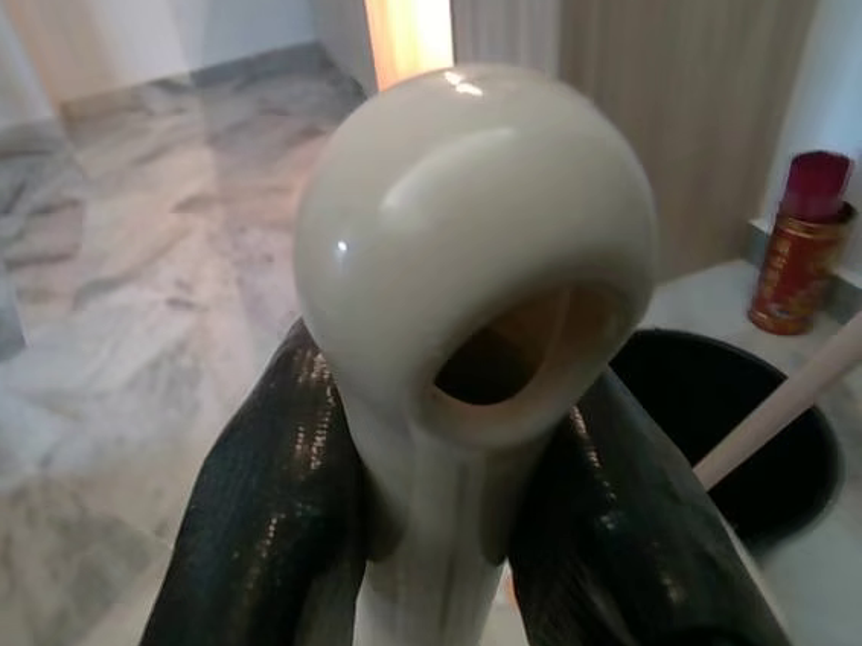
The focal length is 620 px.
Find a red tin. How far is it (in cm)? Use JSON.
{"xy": [798, 243], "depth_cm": 97.8}
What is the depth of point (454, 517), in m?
0.064
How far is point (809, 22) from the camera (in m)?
0.994
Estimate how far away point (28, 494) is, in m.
1.057
